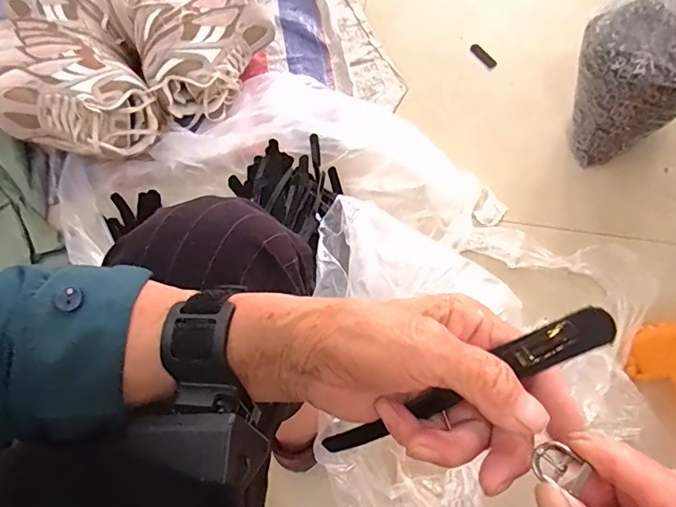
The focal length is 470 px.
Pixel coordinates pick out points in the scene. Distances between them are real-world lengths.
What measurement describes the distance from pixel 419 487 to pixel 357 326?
20.46 inches

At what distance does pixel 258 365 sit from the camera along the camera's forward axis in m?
0.222

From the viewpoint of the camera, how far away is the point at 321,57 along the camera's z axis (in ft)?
3.025

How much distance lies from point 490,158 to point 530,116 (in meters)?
0.113

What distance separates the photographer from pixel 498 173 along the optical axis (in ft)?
2.648

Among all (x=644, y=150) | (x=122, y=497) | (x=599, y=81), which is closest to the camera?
(x=122, y=497)

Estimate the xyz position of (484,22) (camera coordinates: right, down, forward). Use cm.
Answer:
(28.8, -45.4, 93.1)

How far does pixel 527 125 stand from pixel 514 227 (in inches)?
7.81

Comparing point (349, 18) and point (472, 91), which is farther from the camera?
point (349, 18)

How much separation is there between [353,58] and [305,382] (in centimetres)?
81.7

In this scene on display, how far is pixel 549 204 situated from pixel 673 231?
0.194 m

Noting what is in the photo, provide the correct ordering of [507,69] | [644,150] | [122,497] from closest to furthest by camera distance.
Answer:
[122,497]
[644,150]
[507,69]

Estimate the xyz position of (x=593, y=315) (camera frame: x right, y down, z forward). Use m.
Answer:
(0.106, 0.026, 0.195)

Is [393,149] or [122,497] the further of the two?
[393,149]

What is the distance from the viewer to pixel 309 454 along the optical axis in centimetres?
60.9

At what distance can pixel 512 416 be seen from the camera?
7.29 inches

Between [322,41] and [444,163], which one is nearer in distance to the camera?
[444,163]

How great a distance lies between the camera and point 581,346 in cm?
19.7

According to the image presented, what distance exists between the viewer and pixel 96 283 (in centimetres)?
24.9

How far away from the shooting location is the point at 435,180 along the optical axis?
0.795 metres

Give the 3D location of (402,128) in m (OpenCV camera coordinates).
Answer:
(0.115, -0.223, 0.841)

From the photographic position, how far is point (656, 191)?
77.2 centimetres

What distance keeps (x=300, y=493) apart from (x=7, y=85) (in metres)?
0.788
